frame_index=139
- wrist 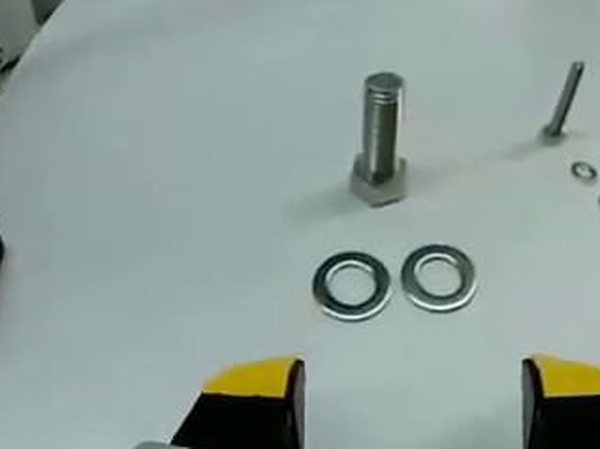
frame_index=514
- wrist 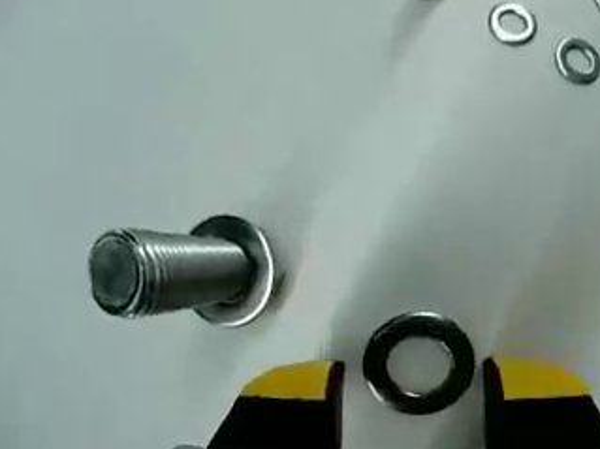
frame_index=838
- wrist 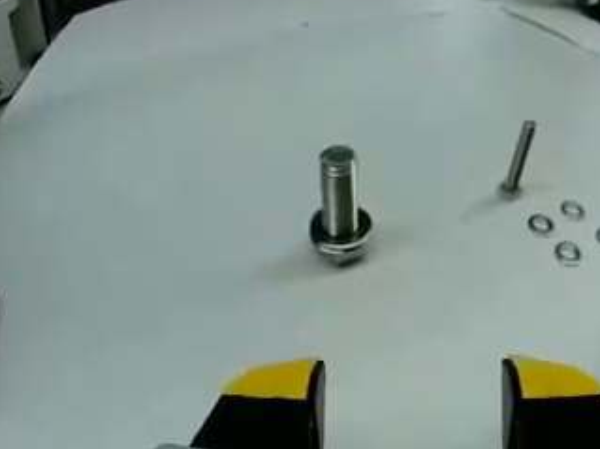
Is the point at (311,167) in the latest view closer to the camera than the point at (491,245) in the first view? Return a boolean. False
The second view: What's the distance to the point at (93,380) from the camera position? About 16.4 centimetres
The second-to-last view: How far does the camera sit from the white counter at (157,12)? About 16.9 centimetres
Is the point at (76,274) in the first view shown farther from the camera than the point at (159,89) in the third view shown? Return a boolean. False
